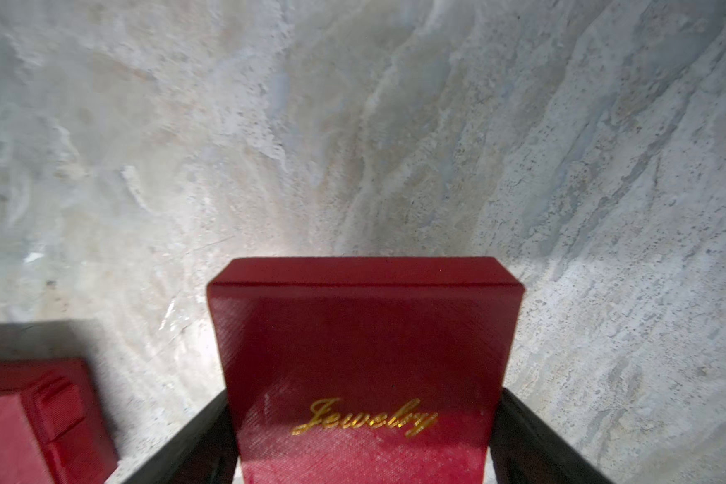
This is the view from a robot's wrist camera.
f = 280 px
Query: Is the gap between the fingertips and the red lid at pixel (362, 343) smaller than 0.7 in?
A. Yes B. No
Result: B
